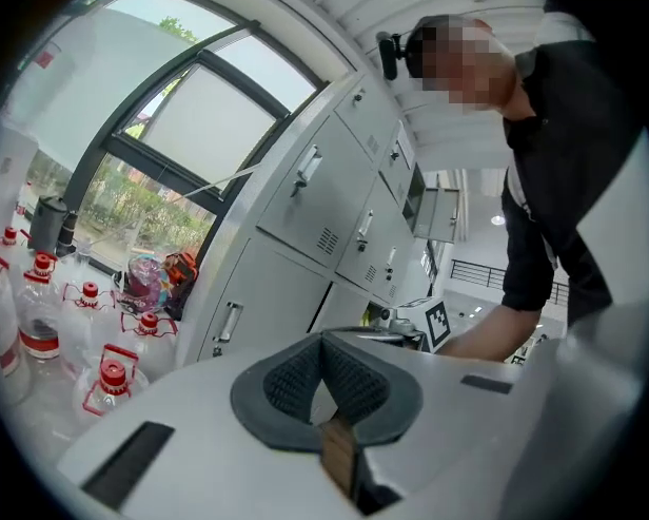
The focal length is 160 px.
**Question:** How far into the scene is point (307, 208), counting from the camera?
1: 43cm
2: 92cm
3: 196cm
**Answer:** 1

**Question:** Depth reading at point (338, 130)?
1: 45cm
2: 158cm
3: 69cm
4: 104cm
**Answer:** 1

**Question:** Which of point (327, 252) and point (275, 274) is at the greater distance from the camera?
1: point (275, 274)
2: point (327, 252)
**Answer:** 2

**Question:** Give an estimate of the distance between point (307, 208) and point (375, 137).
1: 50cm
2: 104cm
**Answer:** 1

